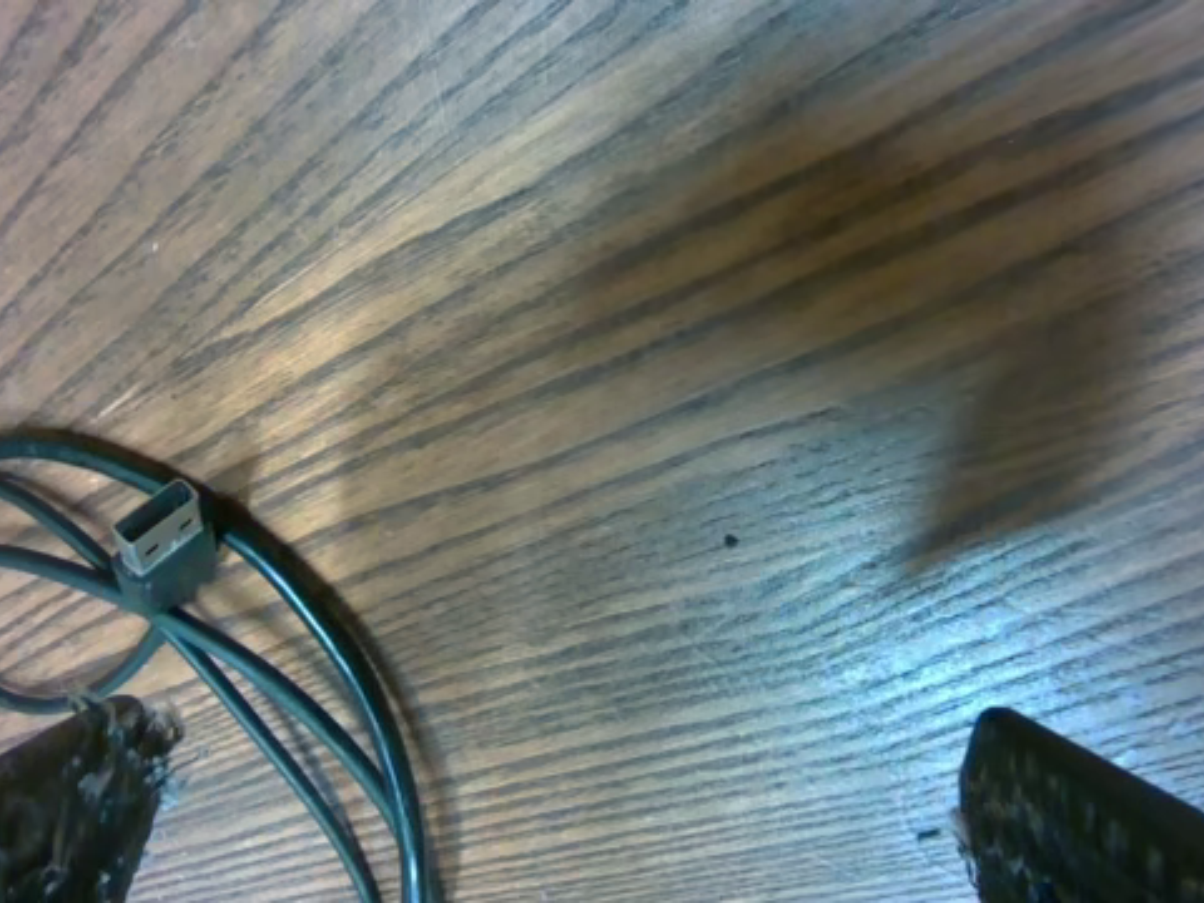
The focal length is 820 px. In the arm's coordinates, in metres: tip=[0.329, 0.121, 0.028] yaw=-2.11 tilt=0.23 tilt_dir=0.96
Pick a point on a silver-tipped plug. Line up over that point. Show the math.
Silver-tipped plug: at (154, 533)
Going straight down, the gripper lands at: (627, 578)
Error right in the image ≈ -0.081 m
Error up in the image ≈ 0.001 m
Image right, in the arm's axes = (cos(yaw), sin(yaw)) = (cos(-2.11), sin(-2.11)) = (-0.513, -0.858)
Image up, in the arm's axes = (-sin(yaw), cos(yaw)) = (0.858, -0.513)
Move = error right × image right + error up × image up = -0.081 × (-0.513, -0.858) + 0.001 × (0.858, -0.513) = (0.042, 0.069) m
Target = tip + move = (0.329, 0.121) + (0.042, 0.069) = (0.371, 0.190) m
Length of the move = √(0.042² + 0.069²) = 0.081 m
Lined up to begin with (within 0.02 m)? 0.081 ≥ 0.02, so no
